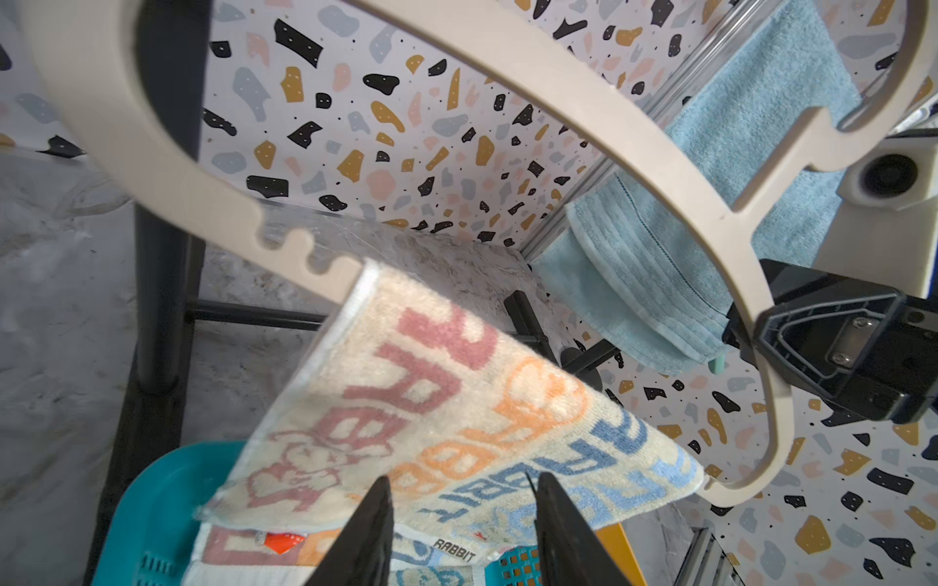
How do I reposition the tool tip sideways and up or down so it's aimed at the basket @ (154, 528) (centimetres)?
left by 16.7 centimeters, down by 9.2 centimeters
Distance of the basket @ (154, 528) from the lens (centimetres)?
about 17.7 centimeters
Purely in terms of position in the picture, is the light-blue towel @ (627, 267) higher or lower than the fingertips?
higher
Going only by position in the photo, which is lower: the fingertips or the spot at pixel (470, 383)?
the fingertips
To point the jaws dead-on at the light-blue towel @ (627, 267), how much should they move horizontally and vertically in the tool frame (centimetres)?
right by 21.5 centimeters, down by 6.5 centimeters
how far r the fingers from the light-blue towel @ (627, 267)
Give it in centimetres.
about 40.9 centimeters
